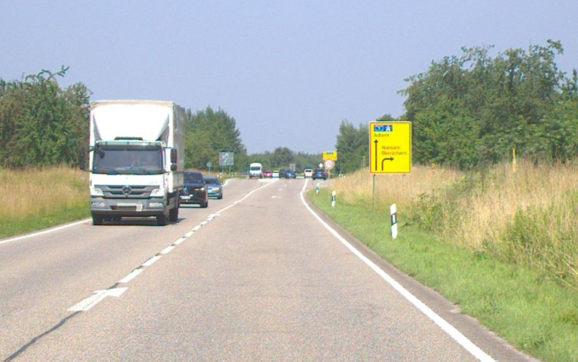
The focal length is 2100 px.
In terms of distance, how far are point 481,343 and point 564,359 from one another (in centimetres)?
160

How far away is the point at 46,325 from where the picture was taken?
20.6 m

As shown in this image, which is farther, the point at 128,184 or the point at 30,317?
the point at 128,184

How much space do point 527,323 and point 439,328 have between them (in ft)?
2.86

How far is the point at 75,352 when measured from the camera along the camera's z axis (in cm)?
1751

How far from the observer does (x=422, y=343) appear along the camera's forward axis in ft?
61.7

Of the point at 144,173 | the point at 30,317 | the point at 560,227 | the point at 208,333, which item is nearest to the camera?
the point at 208,333

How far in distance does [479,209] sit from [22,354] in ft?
108

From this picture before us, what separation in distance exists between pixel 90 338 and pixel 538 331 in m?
4.12

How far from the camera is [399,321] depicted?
21684 mm

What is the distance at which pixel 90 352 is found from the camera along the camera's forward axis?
1753cm

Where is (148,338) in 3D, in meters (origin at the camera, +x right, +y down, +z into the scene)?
(-1.28, 1.43, 19.14)

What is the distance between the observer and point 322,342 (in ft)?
62.5

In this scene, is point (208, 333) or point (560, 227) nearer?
point (208, 333)

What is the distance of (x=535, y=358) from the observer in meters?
17.7

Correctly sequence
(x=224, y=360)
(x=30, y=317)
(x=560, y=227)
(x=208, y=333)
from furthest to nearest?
(x=560, y=227), (x=30, y=317), (x=208, y=333), (x=224, y=360)

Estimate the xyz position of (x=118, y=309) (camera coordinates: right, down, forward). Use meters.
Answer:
(-1.86, 1.40, 22.90)

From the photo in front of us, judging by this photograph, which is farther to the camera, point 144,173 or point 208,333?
point 144,173

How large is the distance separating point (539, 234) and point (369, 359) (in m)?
19.6

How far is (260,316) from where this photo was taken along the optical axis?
22.2m

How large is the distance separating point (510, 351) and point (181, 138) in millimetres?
46403

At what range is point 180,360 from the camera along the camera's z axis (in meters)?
17.1

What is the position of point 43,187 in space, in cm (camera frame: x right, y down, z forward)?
(-930, 23, 7925)
